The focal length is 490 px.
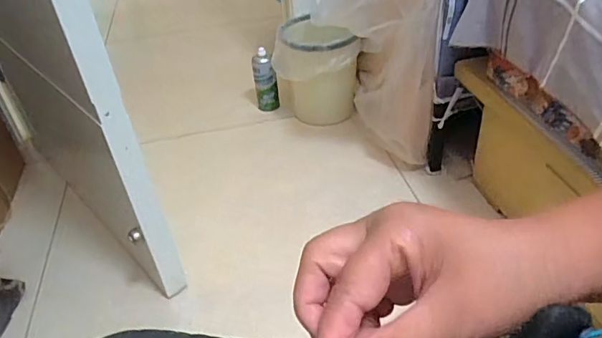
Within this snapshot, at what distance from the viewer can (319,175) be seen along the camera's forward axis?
1.18 m

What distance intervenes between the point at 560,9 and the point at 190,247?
701 millimetres

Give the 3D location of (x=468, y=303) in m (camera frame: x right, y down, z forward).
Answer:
(0.071, 0.057, 0.207)

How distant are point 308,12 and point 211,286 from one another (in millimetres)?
740

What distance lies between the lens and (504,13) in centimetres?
73.4

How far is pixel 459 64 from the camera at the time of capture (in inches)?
36.89

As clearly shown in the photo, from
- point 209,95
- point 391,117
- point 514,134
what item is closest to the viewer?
point 514,134

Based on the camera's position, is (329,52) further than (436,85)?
Yes

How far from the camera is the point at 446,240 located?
216mm

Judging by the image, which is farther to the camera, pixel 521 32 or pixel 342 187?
pixel 342 187

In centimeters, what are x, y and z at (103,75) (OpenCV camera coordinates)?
(-26.2, -12.4, 65.2)

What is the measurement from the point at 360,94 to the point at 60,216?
2.525 ft

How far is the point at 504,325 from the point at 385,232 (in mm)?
63

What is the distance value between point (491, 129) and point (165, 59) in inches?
50.79

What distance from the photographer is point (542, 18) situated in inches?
26.55

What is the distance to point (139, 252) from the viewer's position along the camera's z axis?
0.95m

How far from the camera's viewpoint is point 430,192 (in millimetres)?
1113

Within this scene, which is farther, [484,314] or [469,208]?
[469,208]

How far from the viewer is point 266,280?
93.3cm

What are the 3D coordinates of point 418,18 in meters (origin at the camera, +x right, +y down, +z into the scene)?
(0.215, -0.277, 0.900)

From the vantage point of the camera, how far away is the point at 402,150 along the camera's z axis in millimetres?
1082

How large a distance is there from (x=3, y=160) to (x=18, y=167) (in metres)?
0.07

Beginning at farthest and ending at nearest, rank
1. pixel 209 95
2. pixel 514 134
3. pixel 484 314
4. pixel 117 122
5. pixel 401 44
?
pixel 209 95 > pixel 401 44 > pixel 514 134 > pixel 117 122 > pixel 484 314
